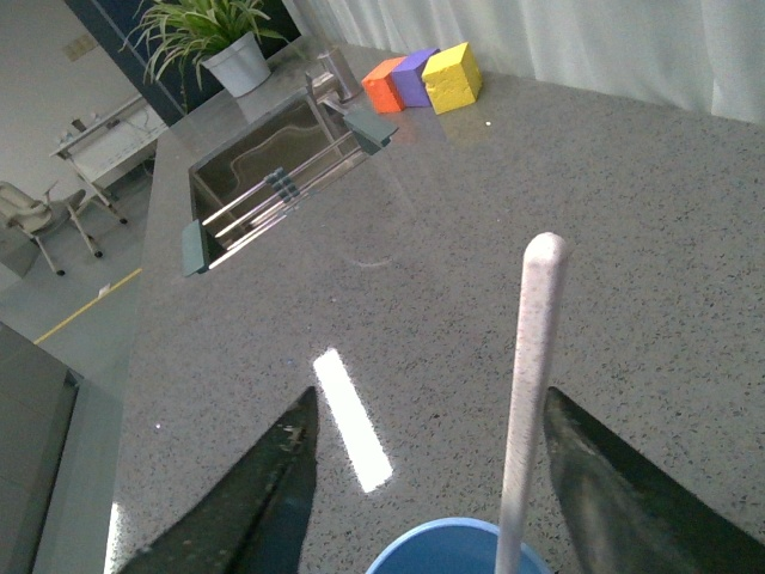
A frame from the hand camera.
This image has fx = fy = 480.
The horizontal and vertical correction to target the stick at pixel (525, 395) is 2 cm right and 1 cm up.
